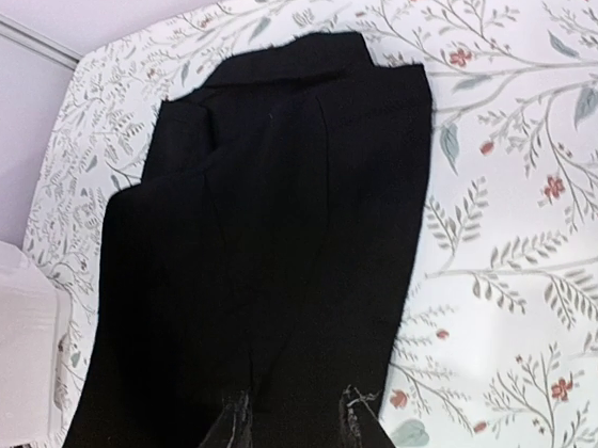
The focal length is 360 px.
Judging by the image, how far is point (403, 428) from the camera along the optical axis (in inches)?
7.43

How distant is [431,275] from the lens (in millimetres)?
201

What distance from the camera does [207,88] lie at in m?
0.308

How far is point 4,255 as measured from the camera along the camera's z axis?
0.413 metres

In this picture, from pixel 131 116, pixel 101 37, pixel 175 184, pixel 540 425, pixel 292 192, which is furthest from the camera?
pixel 101 37

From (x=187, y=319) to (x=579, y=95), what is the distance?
0.318 m

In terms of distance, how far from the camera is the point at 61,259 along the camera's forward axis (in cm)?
42.4

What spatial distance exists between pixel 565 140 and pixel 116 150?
1.435 ft

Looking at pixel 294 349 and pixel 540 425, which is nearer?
pixel 540 425

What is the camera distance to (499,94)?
196 millimetres

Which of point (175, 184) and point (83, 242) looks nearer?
point (175, 184)

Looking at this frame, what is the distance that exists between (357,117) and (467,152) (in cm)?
7.4

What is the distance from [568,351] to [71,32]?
74.2 cm

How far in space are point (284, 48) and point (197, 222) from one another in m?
0.156

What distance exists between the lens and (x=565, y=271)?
0.532 ft

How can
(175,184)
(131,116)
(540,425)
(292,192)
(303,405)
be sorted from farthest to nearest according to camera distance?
1. (131,116)
2. (175,184)
3. (292,192)
4. (303,405)
5. (540,425)

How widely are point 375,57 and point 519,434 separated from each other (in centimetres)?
26.6

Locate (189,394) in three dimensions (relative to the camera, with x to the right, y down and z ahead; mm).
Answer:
(-85, 134, 255)

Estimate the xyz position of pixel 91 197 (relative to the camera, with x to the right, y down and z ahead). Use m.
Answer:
(-0.260, -0.032, 0.404)

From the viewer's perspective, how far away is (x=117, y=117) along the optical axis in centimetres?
41.0

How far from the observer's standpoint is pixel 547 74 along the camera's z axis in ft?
0.594

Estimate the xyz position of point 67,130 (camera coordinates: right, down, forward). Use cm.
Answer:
(-37.6, -15.1, 49.7)
